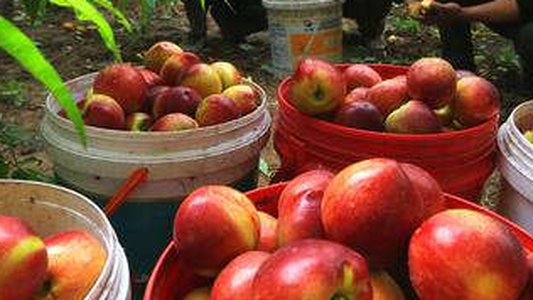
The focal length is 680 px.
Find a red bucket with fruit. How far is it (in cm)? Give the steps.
Position in the image: (390, 120)
Opposite edges: (279, 110), (495, 128)
Apparent span = √((495 − 279)² + (128 − 110)²) = 217 px
Real span ≈ 31.0 cm
Depth = focal length × real span / apparent span = 680 × 31.0 / 217 = 97.1 cm
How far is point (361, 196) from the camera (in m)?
0.60
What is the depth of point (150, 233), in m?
0.89
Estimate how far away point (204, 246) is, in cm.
63.2
